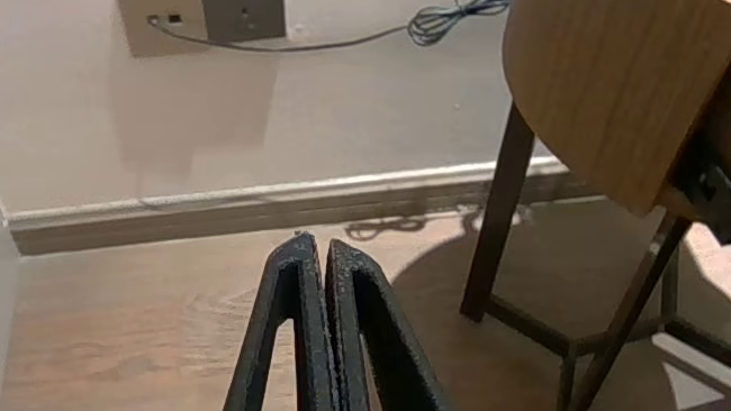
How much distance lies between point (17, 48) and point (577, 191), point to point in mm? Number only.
777
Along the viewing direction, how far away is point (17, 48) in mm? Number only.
797
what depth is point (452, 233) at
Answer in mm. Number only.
1075
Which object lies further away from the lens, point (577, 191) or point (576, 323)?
point (577, 191)
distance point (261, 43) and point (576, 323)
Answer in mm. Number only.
525
